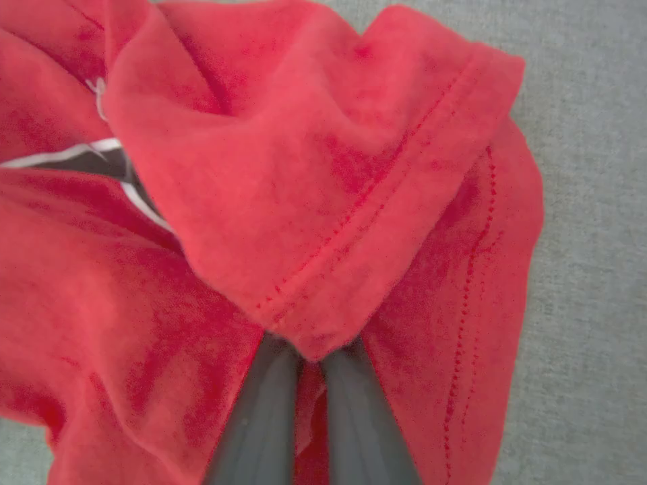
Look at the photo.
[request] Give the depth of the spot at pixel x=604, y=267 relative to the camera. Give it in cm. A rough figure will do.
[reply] 11 cm
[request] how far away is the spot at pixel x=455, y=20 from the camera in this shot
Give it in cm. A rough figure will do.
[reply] 14 cm
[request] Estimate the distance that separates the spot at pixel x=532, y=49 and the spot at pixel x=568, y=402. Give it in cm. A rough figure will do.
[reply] 14 cm
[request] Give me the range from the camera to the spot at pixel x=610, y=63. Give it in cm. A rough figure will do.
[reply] 13 cm
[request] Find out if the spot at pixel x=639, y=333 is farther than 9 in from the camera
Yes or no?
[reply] No
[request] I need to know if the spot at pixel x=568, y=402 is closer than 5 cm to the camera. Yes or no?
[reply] No
